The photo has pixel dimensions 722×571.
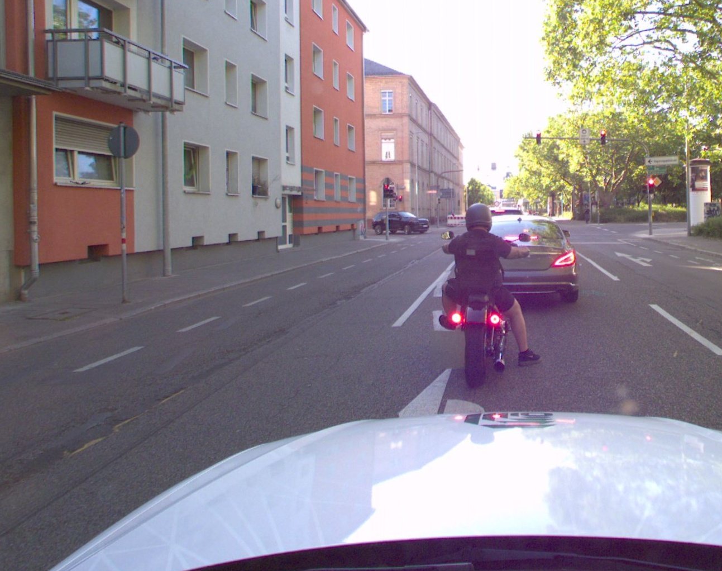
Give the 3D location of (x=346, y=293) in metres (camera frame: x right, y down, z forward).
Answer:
(-0.17, 0.12, 11.20)

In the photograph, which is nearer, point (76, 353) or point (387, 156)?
point (76, 353)

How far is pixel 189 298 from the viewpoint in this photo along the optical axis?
11844mm

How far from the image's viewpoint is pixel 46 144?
11.5m

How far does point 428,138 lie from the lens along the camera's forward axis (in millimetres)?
58449

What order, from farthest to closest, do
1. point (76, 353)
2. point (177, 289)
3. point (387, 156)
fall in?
point (387, 156)
point (177, 289)
point (76, 353)

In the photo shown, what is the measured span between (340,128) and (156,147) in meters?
14.6

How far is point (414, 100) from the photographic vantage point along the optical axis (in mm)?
49940

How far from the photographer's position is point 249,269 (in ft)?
53.9

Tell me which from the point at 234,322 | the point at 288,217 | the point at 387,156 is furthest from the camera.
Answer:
the point at 387,156

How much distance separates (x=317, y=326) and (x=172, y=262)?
8600 millimetres

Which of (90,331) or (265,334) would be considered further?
(90,331)

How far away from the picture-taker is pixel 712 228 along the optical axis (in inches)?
803

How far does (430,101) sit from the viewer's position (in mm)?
57563

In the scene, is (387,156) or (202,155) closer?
(202,155)

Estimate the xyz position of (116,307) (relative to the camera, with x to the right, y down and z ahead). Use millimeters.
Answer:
(-3961, 274, 10890)

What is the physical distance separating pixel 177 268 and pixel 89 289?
3110 mm

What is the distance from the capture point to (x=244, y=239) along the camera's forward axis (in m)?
18.8

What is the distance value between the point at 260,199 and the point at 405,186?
30.0m

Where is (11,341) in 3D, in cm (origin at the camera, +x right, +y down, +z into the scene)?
(-435, 61, 871)

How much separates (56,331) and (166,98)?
19.2 feet

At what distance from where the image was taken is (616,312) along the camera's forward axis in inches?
294

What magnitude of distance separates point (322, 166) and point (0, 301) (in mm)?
15766
